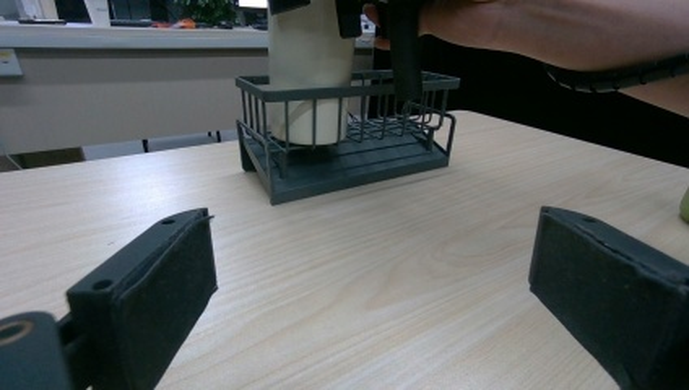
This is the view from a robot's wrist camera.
Input: Which is at a greater distance from the camera, the basket at pixel column 350, row 163 or the cup at pixel column 309, row 73?
Output: the basket
Input: Of the two, the surface at column 502, row 275 and the surface at column 34, row 23, which is closest to the camera?
Output: the surface at column 502, row 275
Input: Report the point-to-point distance between the basket at pixel column 350, row 163 and the cup at pixel column 309, row 73. I need it in centimeters.
Output: 10.9 centimeters
Input: What's the camera depth reading for the surface at column 285, row 194, in centimeters?
Output: 33.1 centimeters
Input: distance from camera to the surface at column 569, row 151, in centimeters?
Output: 51.7 centimeters
